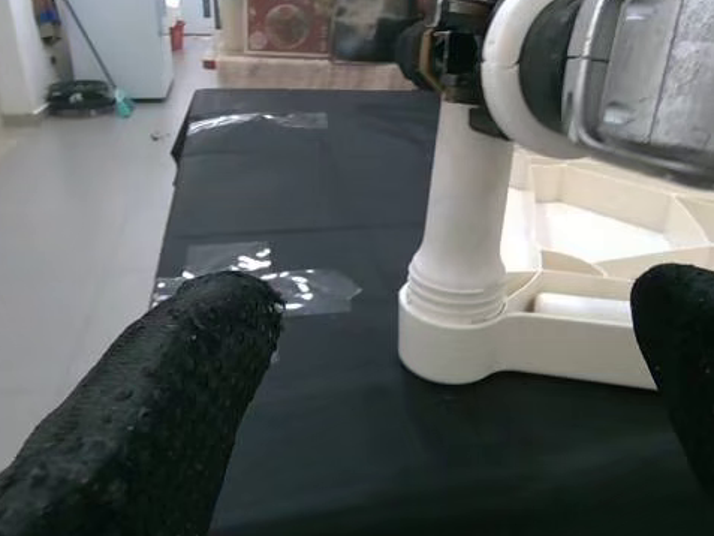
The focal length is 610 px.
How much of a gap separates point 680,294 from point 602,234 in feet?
1.41

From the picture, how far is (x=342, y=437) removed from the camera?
0.28 m

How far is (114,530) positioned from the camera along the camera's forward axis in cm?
6.0

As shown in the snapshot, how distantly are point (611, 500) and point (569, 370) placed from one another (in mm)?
71

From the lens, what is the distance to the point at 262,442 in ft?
0.91

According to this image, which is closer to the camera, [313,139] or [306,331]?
[306,331]

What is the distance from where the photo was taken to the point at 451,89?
9.67 inches

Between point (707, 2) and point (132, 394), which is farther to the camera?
point (707, 2)

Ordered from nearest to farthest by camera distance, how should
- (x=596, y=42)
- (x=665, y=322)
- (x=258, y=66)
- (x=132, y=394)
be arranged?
1. (x=132, y=394)
2. (x=665, y=322)
3. (x=596, y=42)
4. (x=258, y=66)

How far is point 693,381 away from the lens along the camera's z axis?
7.9 centimetres

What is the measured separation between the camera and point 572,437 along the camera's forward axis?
0.909 ft

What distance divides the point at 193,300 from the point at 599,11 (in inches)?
5.67

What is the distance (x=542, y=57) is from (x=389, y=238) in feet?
0.97

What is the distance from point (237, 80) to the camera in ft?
4.36

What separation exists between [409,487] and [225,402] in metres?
0.19

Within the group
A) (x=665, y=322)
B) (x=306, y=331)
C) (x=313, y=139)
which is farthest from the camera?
(x=313, y=139)

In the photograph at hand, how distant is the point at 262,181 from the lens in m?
0.59

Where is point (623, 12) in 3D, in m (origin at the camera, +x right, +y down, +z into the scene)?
(0.075, -0.072, 0.163)

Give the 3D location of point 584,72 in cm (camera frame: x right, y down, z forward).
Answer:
(6.6, -5.7, 17.1)

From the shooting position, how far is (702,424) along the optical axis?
0.08m

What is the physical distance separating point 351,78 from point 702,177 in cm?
127.5

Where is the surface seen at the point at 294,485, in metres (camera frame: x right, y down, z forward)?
(-0.025, 0.088, 0.255)

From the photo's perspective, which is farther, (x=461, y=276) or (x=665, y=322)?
(x=461, y=276)
